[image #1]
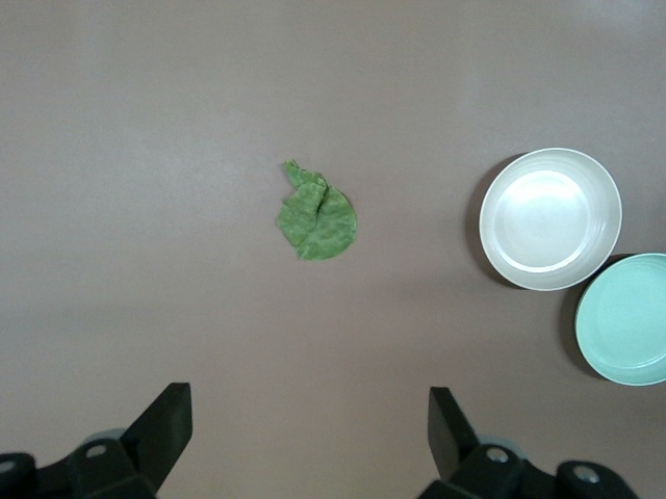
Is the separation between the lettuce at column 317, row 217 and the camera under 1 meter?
yes
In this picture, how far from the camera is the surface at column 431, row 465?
roughly 0.630 meters
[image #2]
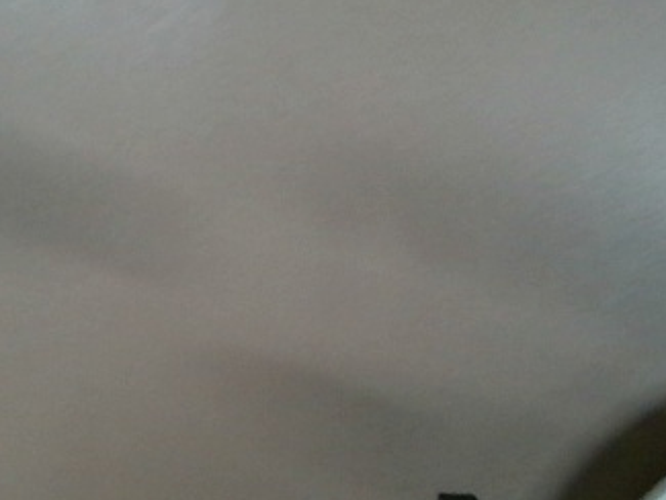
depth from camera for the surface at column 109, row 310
roughly 0.294 meters
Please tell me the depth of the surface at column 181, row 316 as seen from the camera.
roughly 0.296 meters
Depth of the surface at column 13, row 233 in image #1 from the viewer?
roughly 0.576 meters
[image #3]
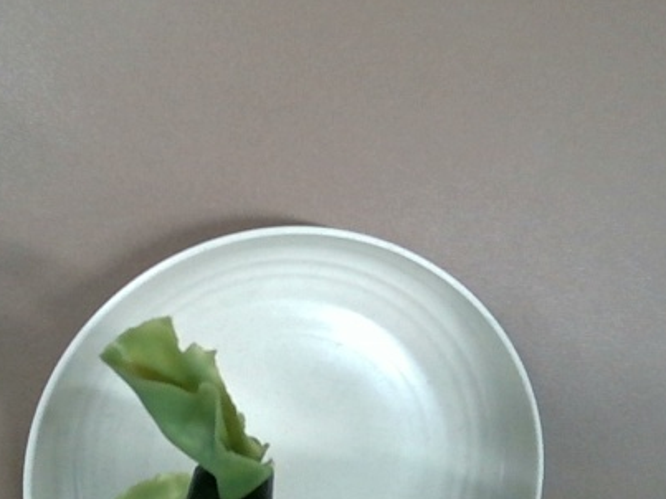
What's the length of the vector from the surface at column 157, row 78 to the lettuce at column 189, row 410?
roughly 0.148 meters
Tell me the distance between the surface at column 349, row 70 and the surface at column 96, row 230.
roughly 0.117 meters
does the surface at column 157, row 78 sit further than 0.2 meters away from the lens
yes
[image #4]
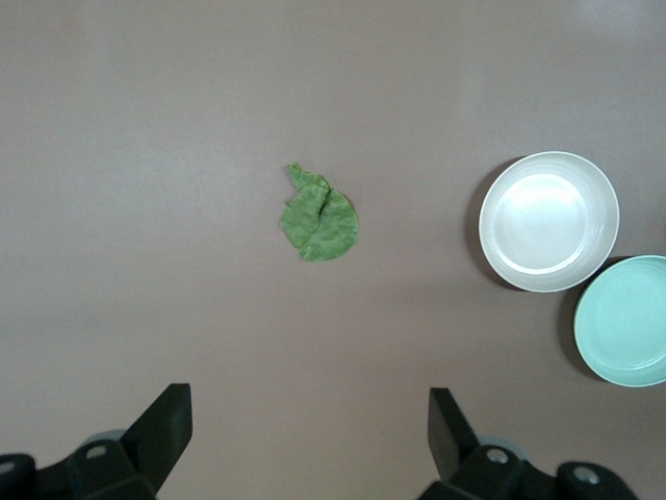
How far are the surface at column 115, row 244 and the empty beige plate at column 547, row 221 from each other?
roughly 0.628 meters
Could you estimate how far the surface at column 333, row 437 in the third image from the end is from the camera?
roughly 0.311 meters
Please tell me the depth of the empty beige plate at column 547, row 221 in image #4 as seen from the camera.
roughly 0.577 meters
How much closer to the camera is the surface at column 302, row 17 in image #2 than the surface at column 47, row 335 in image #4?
0.333 meters
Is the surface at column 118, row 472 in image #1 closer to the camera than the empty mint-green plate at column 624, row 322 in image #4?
yes
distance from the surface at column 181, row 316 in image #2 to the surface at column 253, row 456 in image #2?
roughly 0.063 meters
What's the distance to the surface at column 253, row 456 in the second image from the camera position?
roughly 0.311 meters
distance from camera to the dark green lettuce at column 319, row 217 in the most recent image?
roughly 0.581 meters
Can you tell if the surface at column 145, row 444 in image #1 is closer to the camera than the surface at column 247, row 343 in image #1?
yes
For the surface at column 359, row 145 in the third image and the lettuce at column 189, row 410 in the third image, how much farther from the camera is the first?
roughly 0.122 meters
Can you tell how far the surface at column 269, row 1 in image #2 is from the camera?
roughly 0.270 meters
